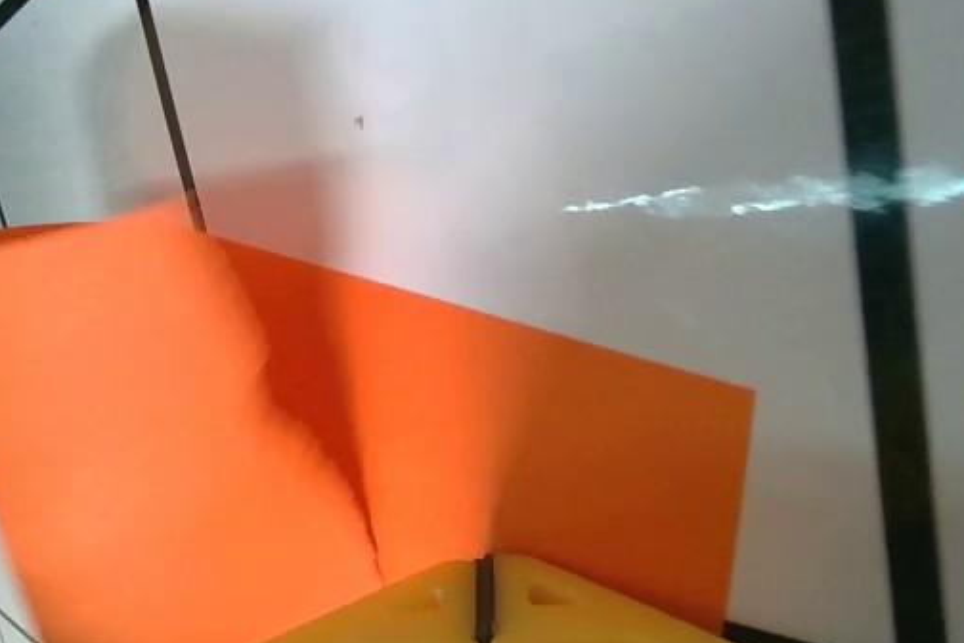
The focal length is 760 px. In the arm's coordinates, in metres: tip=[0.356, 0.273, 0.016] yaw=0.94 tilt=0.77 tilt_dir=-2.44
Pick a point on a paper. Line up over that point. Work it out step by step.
Paper: pixel (526, 431)
Where the gripper would land: (503, 588)
Offset right in the image ≈ 0.004 m
Offset up in the image ≈ 0.023 m
Image right, in the arm's axes = (cos(yaw), sin(yaw)) = (cos(0.94), sin(0.94)) = (0.590, 0.808)
Image up, in the arm's axes = (-sin(yaw), cos(yaw)) = (-0.808, 0.590)
Move = offset right × image right + offset up × image up = 0.004 × (0.590, 0.808) + 0.023 × (-0.808, 0.590) = (-0.016, 0.017) m
New position = tip + move = (0.356, 0.273) + (-0.016, 0.017) = (0.340, 0.290) m
Length of the move = √((-0.016)² + 0.017²) = 0.023 m
Lined up to begin with (within 0.02 m)? 0.023 ≥ 0.02, so no
